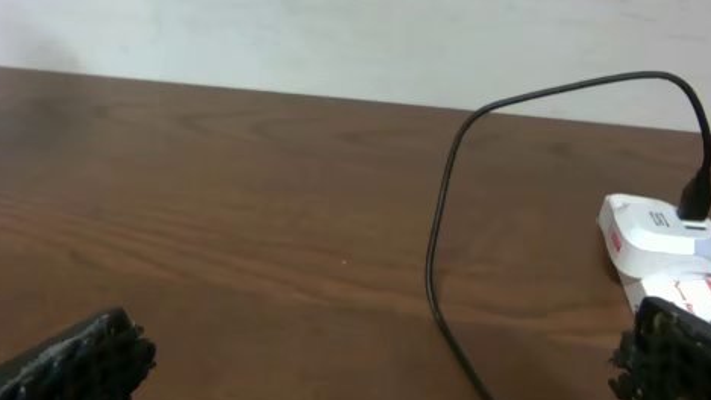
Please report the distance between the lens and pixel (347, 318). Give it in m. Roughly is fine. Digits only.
0.32
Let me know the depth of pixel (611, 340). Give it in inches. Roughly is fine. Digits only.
12
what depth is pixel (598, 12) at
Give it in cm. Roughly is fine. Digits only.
52
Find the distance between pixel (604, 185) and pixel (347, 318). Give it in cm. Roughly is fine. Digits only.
28
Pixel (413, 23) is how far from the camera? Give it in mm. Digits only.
563
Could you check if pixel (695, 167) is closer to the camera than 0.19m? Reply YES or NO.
NO.
